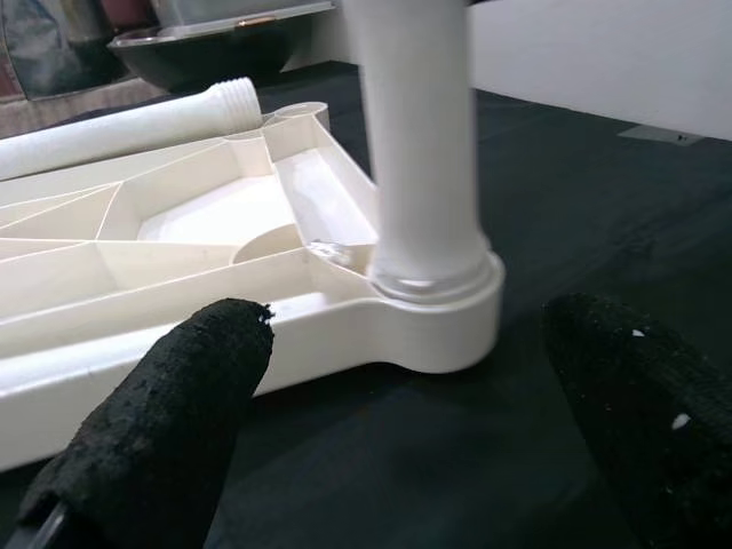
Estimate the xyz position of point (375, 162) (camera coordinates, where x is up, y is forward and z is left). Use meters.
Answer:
(0.038, 0.161, -0.001)

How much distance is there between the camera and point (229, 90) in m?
0.404

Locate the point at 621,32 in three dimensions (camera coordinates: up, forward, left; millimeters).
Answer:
(213, 409, -219)

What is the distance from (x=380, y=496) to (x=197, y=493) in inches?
3.85

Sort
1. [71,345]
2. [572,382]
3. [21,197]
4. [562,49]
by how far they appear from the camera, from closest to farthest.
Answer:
[572,382] < [71,345] < [21,197] < [562,49]

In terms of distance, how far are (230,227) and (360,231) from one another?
89 millimetres

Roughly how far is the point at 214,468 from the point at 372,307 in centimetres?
10.8

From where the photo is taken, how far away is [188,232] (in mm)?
309

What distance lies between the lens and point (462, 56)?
140 mm

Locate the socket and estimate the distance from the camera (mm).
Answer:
(442, 303), 170 mm

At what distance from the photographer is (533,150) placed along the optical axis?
1.309 feet

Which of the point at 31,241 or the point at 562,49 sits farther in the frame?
the point at 562,49

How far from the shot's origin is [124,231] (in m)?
0.296

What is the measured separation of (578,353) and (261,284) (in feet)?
0.451

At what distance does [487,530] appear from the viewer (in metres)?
0.141

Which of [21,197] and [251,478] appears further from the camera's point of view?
[21,197]

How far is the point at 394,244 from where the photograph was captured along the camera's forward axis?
17.0 centimetres

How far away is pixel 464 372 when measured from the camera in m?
0.193
